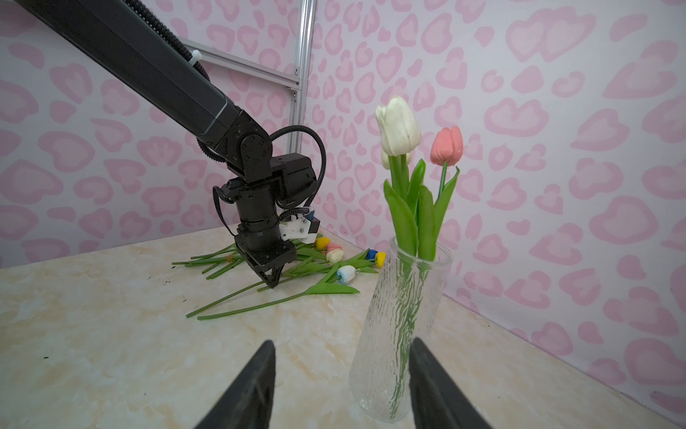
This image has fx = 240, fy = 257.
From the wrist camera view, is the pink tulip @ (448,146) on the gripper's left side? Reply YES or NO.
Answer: NO.
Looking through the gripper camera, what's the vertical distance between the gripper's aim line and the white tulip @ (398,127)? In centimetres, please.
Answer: up: 5.9
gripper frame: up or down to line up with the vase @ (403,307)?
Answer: down
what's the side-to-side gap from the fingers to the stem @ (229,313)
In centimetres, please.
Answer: left: 17.6
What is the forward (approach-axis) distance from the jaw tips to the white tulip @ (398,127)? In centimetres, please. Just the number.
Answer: 14.4
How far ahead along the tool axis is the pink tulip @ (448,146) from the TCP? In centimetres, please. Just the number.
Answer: 21.8
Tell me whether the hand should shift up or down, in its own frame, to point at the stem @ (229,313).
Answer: down
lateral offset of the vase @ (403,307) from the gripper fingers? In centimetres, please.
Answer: right: 6.6
